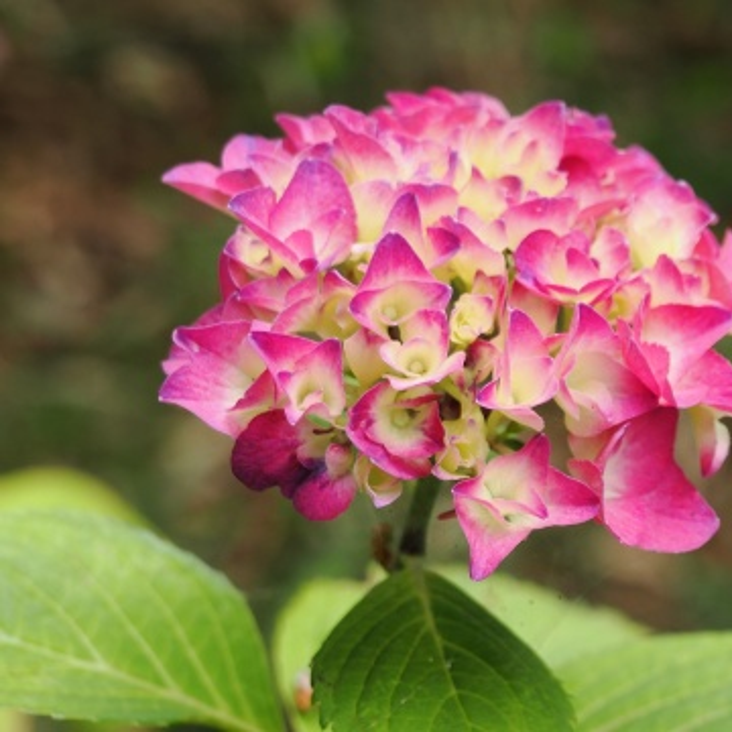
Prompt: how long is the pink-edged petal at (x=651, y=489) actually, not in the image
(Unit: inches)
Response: 1.1 in end to end.

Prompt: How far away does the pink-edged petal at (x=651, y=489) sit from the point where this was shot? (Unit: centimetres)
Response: Looks like 49.8 cm.

